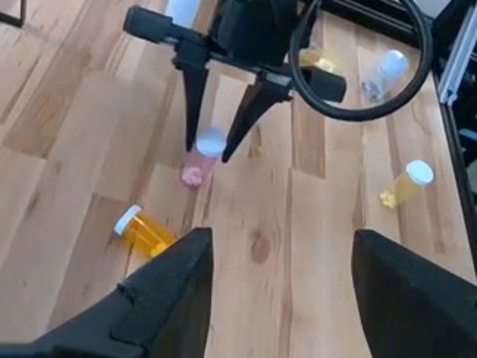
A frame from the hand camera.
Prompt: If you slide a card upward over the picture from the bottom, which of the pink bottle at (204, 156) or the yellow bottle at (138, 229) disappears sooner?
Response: the yellow bottle

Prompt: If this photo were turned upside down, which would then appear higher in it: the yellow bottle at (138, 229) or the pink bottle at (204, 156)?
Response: the yellow bottle

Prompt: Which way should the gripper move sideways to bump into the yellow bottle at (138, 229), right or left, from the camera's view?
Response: left

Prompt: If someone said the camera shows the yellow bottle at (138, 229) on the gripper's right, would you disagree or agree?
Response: disagree

